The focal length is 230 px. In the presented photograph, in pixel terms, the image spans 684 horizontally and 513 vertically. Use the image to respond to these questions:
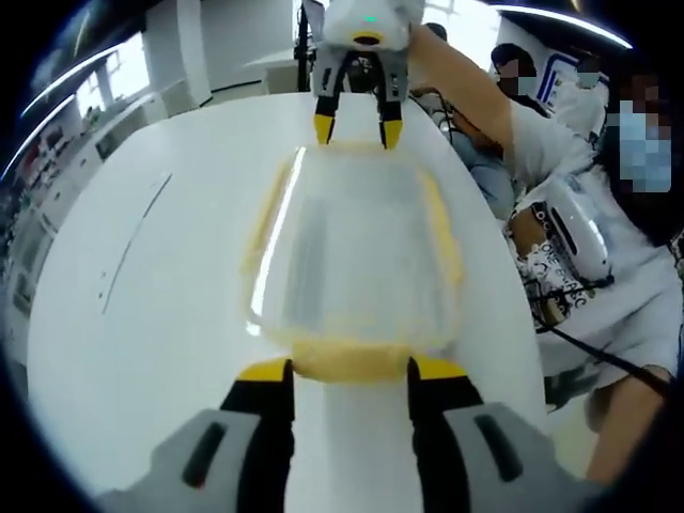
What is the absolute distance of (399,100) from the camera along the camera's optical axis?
201mm

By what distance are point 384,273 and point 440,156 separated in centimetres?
28.6

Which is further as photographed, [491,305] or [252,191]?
[252,191]

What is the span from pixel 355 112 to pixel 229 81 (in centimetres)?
475.8

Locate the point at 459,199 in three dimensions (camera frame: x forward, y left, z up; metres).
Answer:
(0.300, -0.168, 0.084)

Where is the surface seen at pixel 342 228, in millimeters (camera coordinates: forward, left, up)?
(254, 5, 31)

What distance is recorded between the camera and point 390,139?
22.8 centimetres

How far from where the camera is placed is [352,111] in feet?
1.537

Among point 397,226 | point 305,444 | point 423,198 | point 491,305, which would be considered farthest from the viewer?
point 423,198

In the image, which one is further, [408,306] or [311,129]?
[311,129]

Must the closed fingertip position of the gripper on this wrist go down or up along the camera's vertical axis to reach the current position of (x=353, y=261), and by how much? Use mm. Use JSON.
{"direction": "up", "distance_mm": 44}

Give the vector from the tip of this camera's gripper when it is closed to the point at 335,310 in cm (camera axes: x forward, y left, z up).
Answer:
(7.5, 0.8, 0.1)

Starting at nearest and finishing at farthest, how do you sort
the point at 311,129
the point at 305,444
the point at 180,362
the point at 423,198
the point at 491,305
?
the point at 305,444, the point at 180,362, the point at 491,305, the point at 423,198, the point at 311,129

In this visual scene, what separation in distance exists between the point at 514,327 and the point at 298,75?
1.060m

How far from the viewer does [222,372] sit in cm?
15.8

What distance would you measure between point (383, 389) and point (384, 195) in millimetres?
231

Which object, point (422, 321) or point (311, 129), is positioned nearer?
point (422, 321)

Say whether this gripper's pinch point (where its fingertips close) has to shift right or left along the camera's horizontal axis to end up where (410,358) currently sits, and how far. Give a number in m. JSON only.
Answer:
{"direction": "right", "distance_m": 0.035}

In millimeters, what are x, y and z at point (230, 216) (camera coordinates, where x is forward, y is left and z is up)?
(258, 149, 50)

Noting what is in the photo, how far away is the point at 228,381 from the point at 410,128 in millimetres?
539

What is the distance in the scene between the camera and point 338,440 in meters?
0.134

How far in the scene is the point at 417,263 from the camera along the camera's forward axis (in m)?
0.233

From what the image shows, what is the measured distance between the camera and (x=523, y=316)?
0.648 ft

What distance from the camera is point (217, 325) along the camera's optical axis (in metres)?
0.182

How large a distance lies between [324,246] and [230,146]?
31.2 cm

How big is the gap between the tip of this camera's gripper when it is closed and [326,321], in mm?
72

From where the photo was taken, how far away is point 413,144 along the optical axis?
1.262 ft
